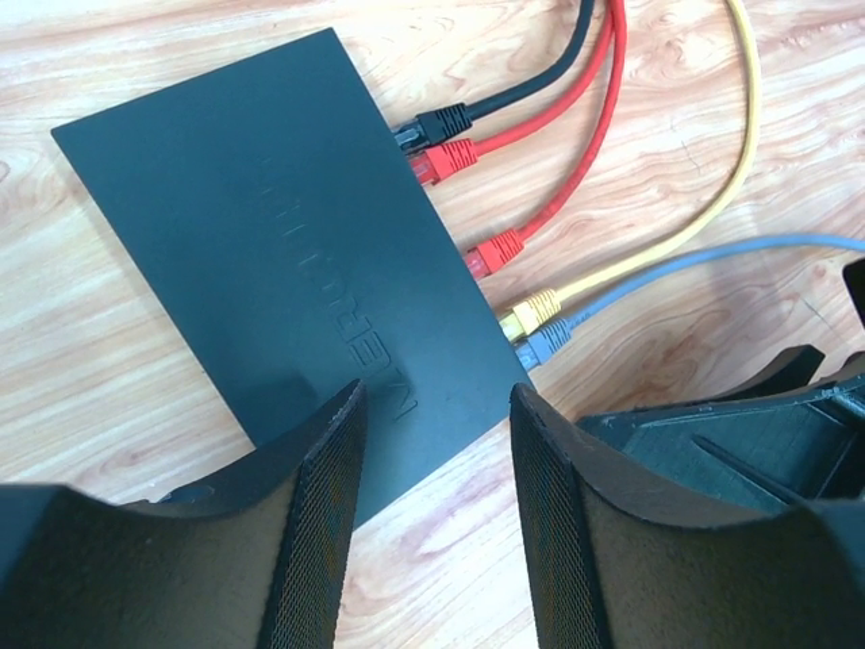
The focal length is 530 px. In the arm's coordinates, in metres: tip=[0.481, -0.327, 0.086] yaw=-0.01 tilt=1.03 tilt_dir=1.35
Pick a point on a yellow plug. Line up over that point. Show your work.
Yellow plug: at (535, 310)
Spot straight below the gripper: (399, 400)
Gap right in the picture ≈ 0.062 m
Gap up in the picture ≈ 0.039 m
Picture right, in the arm's axes = (cos(yaw), sin(yaw)) = (cos(-0.01), sin(-0.01)) = (1.000, -0.010)
Picture up, in the arm's axes = (-sin(yaw), cos(yaw)) = (0.010, 1.000)
Move = gap right * picture right + gap up * picture up = 0.062 * (1.000, -0.010) + 0.039 * (0.010, 1.000) = (0.062, 0.038) m
New position = tip + move = (0.481, -0.327) + (0.062, 0.038) = (0.543, -0.289) m
Distance to move = sqrt(0.062^2 + 0.038^2) = 0.073 m
Lined up already (within 0.02 m)? 0.073 >= 0.02, so no
